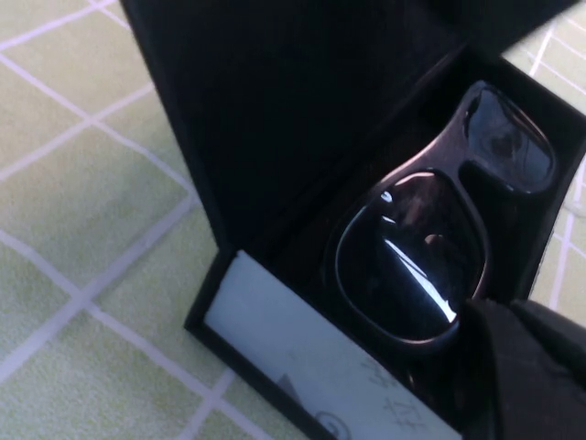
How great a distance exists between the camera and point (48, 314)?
130mm

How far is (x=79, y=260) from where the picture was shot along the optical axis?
141 mm

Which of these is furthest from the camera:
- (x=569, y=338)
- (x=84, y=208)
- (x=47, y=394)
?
(x=84, y=208)

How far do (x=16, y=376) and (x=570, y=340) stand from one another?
11.0 cm

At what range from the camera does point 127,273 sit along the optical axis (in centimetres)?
14.5

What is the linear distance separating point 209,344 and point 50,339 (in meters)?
0.036

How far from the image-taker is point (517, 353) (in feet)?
0.286

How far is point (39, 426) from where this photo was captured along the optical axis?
4.59 inches

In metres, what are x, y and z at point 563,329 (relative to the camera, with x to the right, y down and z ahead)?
(0.047, 0.018, 0.096)

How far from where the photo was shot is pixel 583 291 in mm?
205

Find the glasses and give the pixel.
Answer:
(431, 248)

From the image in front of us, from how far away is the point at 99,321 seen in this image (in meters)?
0.134

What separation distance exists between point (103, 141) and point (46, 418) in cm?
8.3

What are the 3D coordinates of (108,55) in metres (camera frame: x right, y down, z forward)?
(-0.063, -0.060, 0.194)

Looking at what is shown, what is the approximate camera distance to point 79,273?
5.48 inches

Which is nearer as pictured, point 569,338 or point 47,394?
point 569,338

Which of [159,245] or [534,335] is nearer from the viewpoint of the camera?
[534,335]

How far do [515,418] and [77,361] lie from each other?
0.097 m
